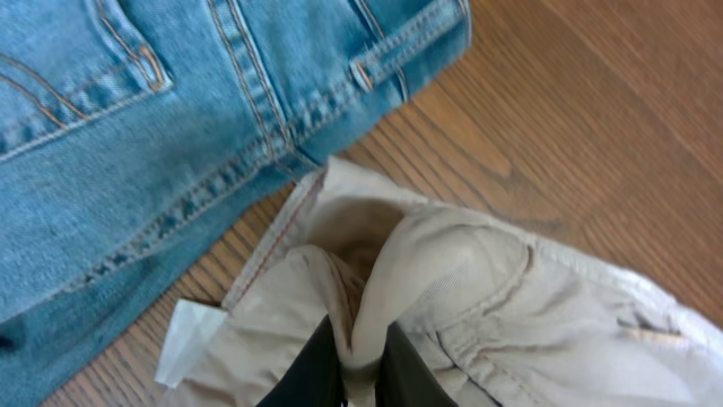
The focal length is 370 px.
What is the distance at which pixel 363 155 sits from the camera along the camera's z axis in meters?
0.19

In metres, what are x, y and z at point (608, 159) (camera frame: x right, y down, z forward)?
(0.139, -0.025, 0.207)

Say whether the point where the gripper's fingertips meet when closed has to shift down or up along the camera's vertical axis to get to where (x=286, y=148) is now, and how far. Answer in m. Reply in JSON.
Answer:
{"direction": "up", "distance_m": 0.055}

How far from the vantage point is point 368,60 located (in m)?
0.14

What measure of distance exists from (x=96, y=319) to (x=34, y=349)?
19 mm

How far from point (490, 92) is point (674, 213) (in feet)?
0.42

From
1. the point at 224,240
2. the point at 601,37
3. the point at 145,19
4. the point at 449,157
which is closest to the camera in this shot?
the point at 145,19

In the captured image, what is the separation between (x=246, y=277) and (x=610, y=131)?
0.703 feet

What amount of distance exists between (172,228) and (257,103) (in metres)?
0.06

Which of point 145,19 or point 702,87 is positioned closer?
point 145,19

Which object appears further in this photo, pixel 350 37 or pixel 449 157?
pixel 449 157

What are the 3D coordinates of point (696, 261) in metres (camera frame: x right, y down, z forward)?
(0.189, 0.032, 0.206)

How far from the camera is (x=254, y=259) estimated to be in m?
0.17

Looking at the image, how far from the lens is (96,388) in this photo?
0.16 meters

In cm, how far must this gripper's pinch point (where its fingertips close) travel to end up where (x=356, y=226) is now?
8.4

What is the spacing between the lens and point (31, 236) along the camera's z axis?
0.394ft

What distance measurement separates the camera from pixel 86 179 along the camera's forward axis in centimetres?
12.4

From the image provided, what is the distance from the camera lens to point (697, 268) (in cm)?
20.5

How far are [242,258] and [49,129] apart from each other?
0.284 feet

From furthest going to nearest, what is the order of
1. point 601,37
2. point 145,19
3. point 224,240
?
1. point 601,37
2. point 224,240
3. point 145,19

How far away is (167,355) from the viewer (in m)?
0.16

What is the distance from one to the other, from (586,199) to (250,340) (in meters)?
0.19

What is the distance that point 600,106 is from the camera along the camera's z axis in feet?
0.69

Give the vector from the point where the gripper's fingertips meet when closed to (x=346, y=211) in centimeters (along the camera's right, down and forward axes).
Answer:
(-0.7, -3.0, 8.0)

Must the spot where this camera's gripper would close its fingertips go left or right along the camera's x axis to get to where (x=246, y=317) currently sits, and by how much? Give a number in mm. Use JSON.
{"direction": "left", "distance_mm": 50}

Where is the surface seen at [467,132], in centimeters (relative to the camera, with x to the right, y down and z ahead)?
(5.6, -3.9, 19.7)

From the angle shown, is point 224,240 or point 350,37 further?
point 224,240
